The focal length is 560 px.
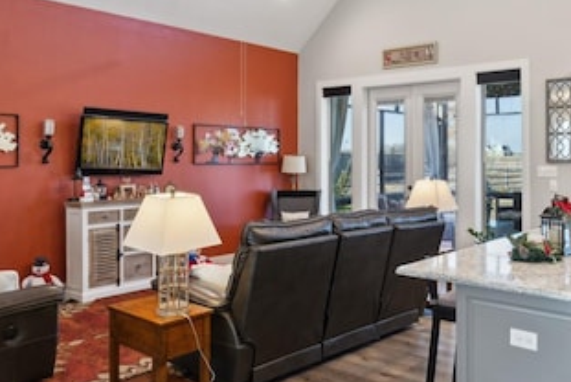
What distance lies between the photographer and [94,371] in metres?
4.16

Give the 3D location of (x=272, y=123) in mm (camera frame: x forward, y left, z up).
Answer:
(8289, 153, 1006)

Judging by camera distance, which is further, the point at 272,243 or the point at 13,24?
the point at 13,24

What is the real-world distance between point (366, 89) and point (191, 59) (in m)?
2.36

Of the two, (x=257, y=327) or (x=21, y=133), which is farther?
(x=21, y=133)

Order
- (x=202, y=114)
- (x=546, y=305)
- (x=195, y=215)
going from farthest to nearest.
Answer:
(x=202, y=114) > (x=195, y=215) > (x=546, y=305)

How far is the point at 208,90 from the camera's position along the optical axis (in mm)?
7486

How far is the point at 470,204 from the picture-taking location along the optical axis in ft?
21.5

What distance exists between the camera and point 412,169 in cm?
724

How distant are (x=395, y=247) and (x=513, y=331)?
188cm

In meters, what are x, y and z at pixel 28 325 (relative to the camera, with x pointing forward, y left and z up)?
(3.80, 1.56, -0.82)

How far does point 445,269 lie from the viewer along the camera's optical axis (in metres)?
2.52

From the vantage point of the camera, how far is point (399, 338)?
4515 mm

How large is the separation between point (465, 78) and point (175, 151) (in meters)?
3.71

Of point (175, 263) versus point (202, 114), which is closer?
point (175, 263)

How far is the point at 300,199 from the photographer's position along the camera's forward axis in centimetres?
793

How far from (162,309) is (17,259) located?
129 inches

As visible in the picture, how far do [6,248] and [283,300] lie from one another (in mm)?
3604

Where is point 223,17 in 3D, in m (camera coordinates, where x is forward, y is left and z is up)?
(7.32, 0.78, 2.28)

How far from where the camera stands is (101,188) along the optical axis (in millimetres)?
6459

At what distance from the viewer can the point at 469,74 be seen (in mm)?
6407

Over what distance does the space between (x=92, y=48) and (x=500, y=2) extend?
4.66 metres

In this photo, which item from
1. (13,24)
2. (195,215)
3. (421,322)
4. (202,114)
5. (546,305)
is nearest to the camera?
(546,305)
